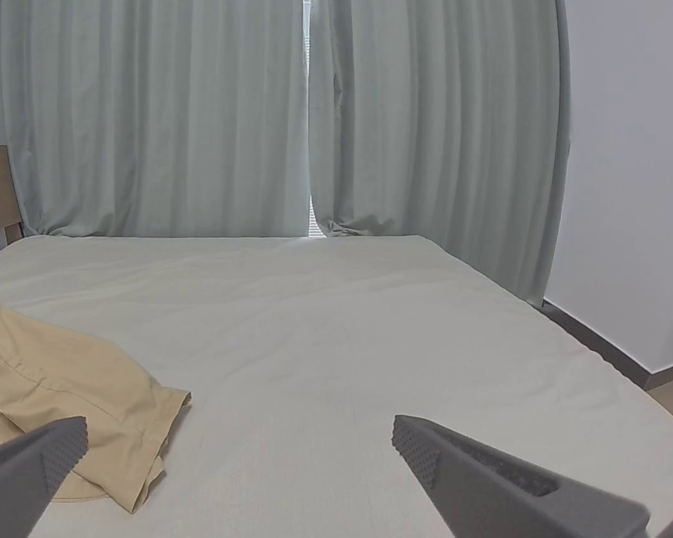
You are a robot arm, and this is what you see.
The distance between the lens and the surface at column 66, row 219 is 1.18 m.
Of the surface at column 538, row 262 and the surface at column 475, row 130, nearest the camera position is the surface at column 475, row 130.
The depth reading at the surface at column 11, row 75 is 0.85 m.
